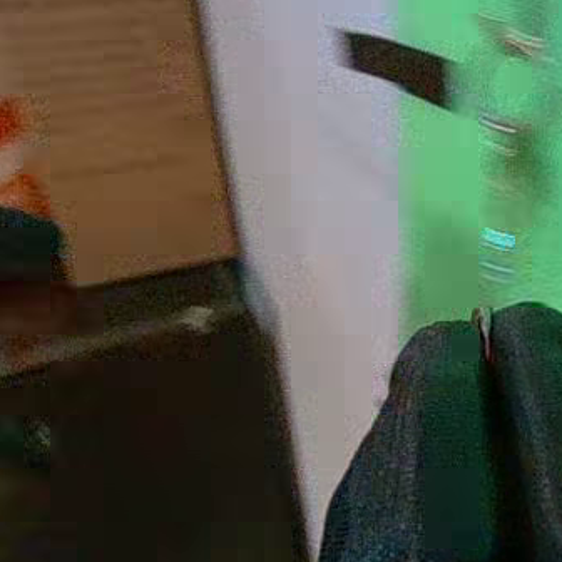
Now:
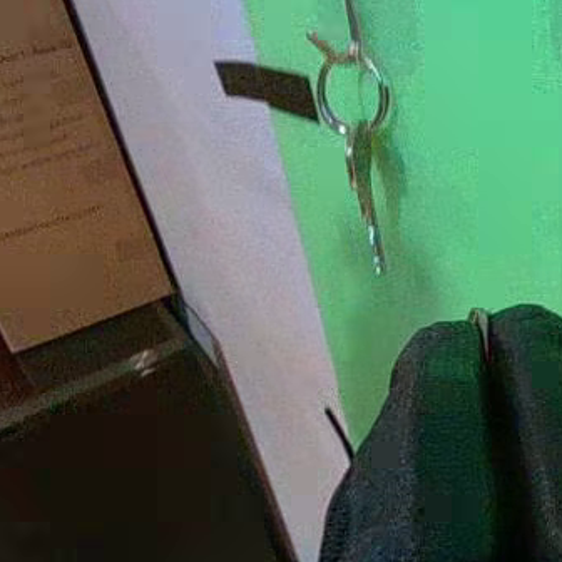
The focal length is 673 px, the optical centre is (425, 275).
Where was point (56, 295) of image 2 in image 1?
[122, 238]
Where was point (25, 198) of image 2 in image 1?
[112, 138]
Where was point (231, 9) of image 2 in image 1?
out of view
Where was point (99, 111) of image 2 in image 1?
[196, 65]
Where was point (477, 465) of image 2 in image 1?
on the gripper
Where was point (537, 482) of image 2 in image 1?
on the gripper
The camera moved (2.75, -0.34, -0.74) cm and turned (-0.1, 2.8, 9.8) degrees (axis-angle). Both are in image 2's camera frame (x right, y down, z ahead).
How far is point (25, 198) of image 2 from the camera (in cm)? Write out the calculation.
Same point in image 1: (112, 138)
Lens distortion: small
Without the rotation = (112, 138) rotated by (0.1, -2.8, -9.8) degrees = (52, 193)
Disparity in x = 52 − 25 = 27 px
Pixels from centre = 52 − 425 = -373 px
Depth = (focal length × move right − pixels from centre × move ahead) ÷ disparity = (673 × 2.75 − (-373) × (-0.74)) ÷ 27 = (1850.75 − 276.02) ÷ 27 = 1574.73 ÷ 27 = 58.3 cm
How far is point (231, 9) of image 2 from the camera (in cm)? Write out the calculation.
Same point in image 1: out of view, so can't triangulate
Estimated depth ≈ 26.5 cm
